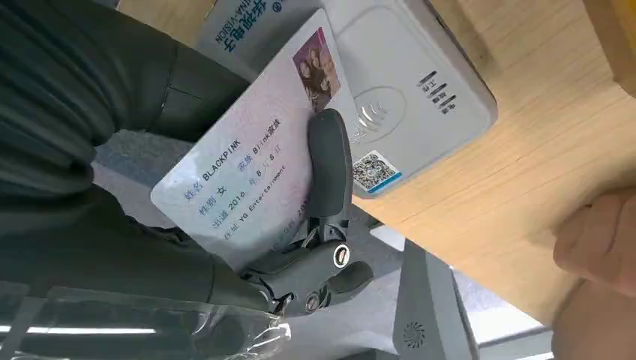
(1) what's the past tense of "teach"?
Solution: taught
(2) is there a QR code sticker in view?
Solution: Yes, there's a QR code sticker on the pale device.
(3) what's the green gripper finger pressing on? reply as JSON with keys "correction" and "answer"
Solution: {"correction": "the gripper finger is dark grey or black, not green", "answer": "a printed card"}
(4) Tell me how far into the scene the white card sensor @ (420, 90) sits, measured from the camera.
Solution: roughly 5.3 inches
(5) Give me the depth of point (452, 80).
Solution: roughly 5.2 inches
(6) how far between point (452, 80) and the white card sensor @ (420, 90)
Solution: roughly 0.5 inches
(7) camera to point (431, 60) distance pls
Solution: roughly 5.0 inches
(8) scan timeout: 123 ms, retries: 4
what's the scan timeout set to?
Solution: 123 ms
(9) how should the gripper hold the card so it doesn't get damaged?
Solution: Grip it lightly and keep it flat so it doesn't bend or get scratched.
